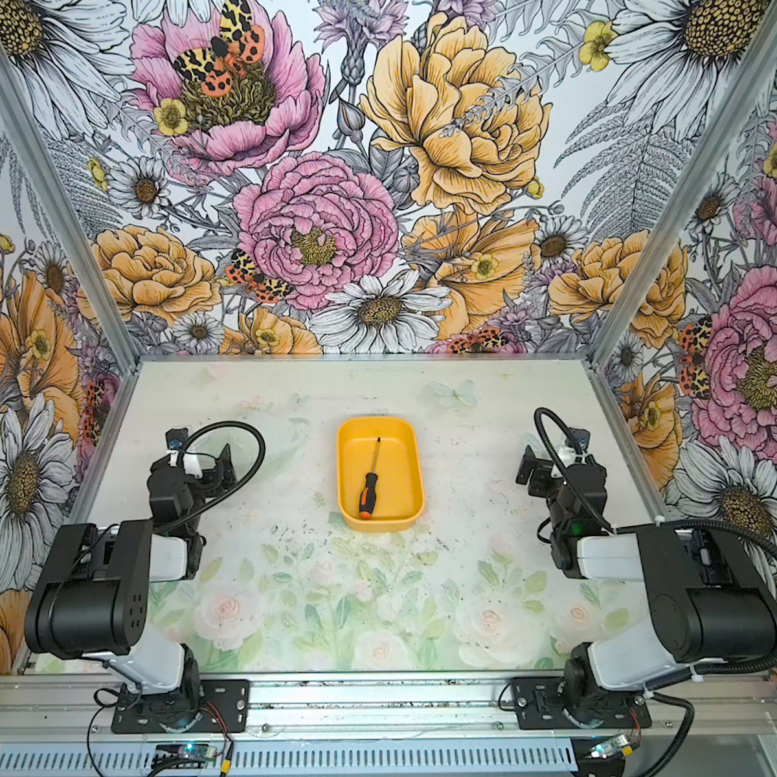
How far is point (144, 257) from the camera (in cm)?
106.0
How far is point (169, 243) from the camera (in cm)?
103.8
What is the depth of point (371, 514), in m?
0.95
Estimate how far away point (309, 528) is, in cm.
94.8
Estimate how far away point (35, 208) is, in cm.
90.4
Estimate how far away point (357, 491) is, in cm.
98.6
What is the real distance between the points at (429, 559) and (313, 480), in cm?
27.9
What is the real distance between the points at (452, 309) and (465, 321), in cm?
5.4
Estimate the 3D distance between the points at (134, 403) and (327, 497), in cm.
53.0
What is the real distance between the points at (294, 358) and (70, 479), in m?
0.58
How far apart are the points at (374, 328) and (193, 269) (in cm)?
44.3
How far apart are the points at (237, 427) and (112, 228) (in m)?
0.55
